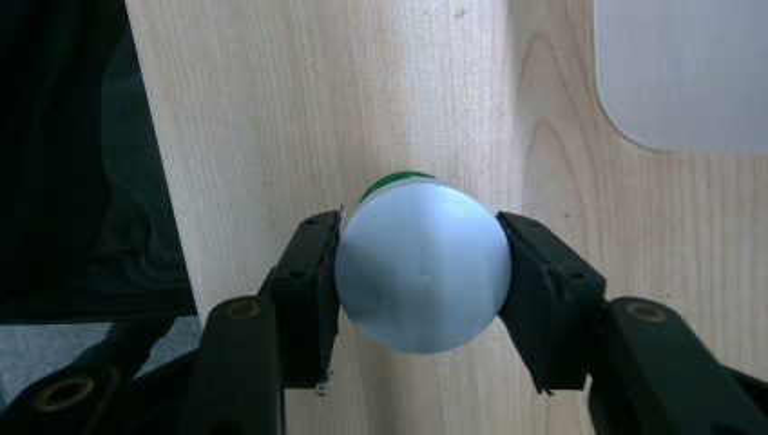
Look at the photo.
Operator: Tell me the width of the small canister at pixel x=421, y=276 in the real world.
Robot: 3.9 cm
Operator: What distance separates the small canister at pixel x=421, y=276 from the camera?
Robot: 8.5 cm
